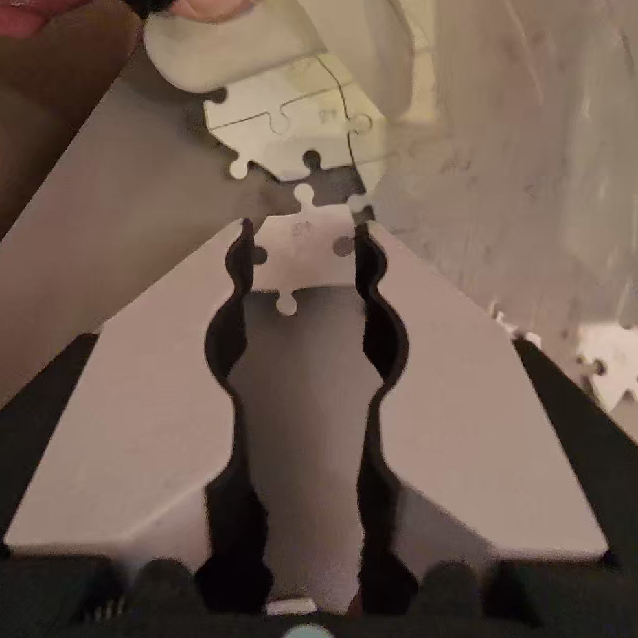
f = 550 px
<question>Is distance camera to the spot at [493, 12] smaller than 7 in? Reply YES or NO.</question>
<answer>YES</answer>
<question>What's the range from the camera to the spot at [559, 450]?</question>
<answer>3.0 in</answer>
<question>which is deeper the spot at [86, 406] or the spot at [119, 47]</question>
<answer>the spot at [119, 47]</answer>
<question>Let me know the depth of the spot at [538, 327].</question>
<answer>5.5 in</answer>
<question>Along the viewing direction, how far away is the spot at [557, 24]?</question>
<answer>4.5 in</answer>
